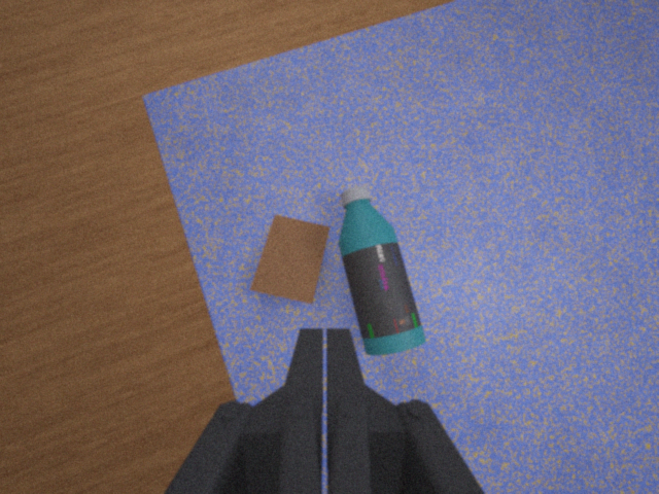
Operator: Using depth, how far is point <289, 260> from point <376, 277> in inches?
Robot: 3.8 inches
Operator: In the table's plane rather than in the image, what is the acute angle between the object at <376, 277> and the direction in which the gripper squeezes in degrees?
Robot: 77 degrees
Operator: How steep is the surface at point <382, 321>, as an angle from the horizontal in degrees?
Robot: 22 degrees
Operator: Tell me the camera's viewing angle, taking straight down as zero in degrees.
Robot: 11 degrees
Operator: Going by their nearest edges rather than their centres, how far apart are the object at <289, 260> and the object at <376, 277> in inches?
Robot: 0.7 inches
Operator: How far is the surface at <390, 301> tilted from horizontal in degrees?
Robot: 1 degree
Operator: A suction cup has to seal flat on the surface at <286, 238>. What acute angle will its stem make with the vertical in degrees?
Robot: 13 degrees
